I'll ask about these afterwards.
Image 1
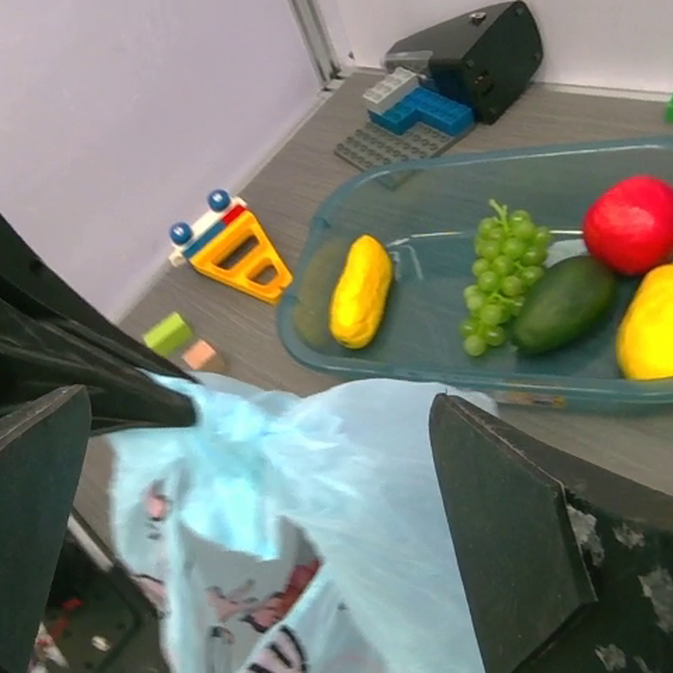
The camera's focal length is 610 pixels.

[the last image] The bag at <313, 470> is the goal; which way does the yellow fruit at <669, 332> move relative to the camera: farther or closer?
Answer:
closer
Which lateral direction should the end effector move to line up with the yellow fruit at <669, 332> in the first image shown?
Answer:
right
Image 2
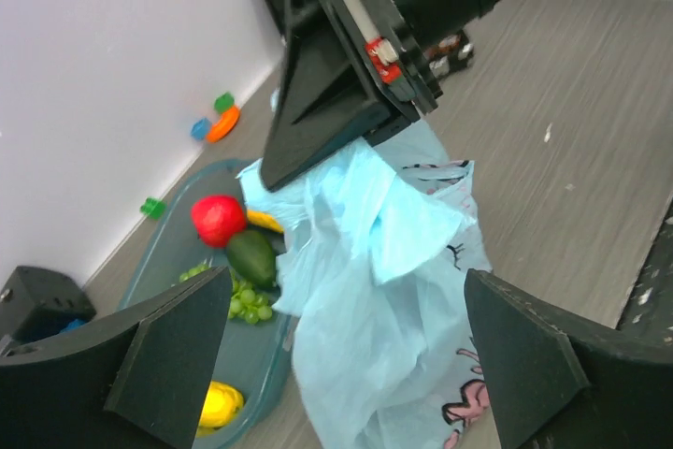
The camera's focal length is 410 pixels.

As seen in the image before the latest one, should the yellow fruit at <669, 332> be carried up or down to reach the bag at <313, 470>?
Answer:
down
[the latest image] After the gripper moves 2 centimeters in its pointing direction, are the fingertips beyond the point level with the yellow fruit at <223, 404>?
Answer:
no
